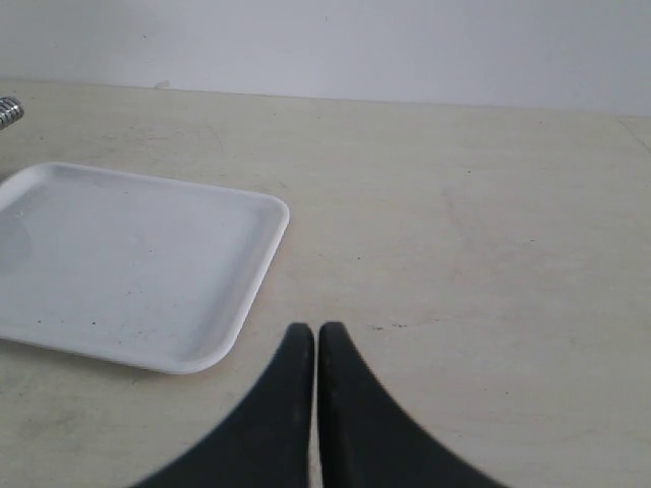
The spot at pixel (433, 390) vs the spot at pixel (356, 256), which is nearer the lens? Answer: the spot at pixel (433, 390)
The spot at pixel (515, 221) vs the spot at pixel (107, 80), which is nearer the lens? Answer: the spot at pixel (515, 221)
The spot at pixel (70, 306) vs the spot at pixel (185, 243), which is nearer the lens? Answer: the spot at pixel (70, 306)
